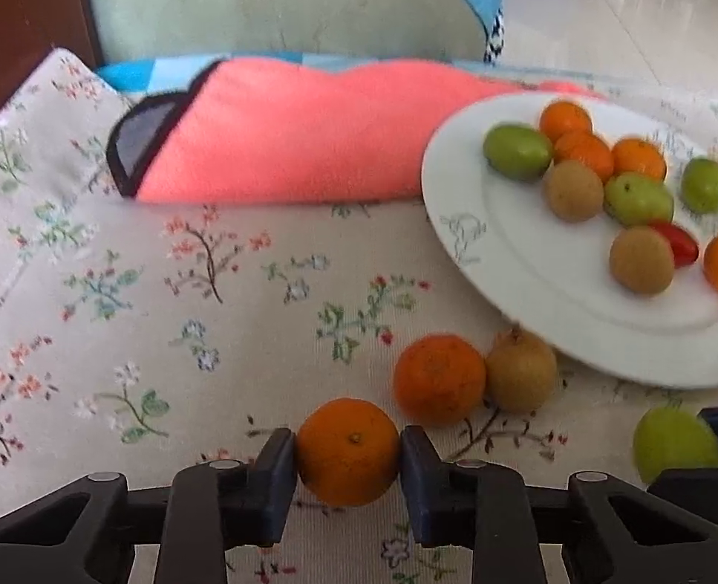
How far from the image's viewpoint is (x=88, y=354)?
209mm

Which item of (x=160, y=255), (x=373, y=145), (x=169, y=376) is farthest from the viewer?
(x=373, y=145)

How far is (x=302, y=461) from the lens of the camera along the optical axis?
0.461ft

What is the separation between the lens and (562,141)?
26.6 cm

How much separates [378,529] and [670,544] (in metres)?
0.113

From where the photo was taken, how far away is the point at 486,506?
0.086 m

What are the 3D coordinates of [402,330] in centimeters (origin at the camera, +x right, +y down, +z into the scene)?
(1.7, 1.5, 21.9)

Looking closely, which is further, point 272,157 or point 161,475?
point 272,157

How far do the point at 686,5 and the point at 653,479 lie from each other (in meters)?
2.065

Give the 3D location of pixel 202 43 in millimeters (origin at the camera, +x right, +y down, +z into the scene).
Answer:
(-124, -199, 400)

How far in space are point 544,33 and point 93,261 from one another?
50.18 inches

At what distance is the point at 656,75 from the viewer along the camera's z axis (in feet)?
3.621

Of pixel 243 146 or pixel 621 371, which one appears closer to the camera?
pixel 621 371

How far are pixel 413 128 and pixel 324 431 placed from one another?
18.8 cm

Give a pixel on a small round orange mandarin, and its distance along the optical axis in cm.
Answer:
[349,452], 13.6 cm

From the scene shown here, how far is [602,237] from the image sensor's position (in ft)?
0.820

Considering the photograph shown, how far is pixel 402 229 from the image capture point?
0.259 m

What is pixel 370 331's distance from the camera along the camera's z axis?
218mm
